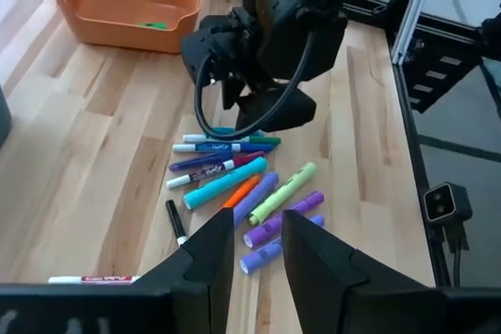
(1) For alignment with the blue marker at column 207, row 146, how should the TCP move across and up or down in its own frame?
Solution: The gripper should go 4.8 centimetres to the left and 5.1 centimetres down.
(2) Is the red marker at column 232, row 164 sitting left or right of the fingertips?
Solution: Confirmed: left.
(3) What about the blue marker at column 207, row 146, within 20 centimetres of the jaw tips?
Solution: no
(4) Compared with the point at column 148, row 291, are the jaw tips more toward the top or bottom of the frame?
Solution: The jaw tips are nearer the top of the frame than the point at column 148, row 291.
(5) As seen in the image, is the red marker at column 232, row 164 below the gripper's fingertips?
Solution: No.
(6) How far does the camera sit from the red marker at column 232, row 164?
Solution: I'd estimate 40.2 centimetres.
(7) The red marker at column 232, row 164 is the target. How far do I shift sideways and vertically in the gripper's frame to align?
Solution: To center the red marker at column 232, row 164 on the tool axis, the gripper moves 1.6 centimetres to the left and 7.2 centimetres down.
